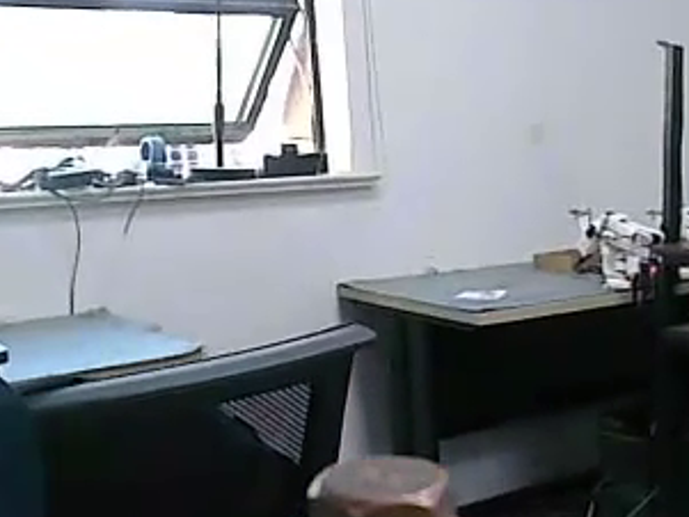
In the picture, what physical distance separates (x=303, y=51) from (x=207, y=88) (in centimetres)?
27.6

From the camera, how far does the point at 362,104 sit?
2.761 metres

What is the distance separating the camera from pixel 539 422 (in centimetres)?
314.4

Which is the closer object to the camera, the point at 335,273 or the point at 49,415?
the point at 49,415

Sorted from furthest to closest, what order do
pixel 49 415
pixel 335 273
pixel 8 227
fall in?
1. pixel 335 273
2. pixel 8 227
3. pixel 49 415

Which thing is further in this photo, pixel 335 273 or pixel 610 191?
pixel 610 191

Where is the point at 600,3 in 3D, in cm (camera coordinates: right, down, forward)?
(76.7, -75.9, 313.0)

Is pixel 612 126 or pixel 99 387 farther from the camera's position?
pixel 612 126

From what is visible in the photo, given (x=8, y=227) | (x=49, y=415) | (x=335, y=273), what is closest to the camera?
(x=49, y=415)

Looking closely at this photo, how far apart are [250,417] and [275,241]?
78.30 inches

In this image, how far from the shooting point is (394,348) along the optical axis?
2.760m

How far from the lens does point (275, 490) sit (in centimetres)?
74.5

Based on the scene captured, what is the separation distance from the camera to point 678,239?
8.495 feet

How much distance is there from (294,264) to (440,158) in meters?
0.529

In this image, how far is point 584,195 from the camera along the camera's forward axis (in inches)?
123.41

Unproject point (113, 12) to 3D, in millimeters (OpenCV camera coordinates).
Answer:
(-534, -567, 2549)

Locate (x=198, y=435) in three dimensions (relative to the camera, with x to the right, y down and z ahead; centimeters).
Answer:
(-9.3, 11.2, 65.4)

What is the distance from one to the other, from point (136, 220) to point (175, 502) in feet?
6.182

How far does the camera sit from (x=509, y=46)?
9.775 feet

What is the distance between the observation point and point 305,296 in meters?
2.707

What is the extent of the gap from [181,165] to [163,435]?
203.8 cm

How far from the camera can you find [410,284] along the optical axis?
2.741 metres

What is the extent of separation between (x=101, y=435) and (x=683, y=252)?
6.638 feet
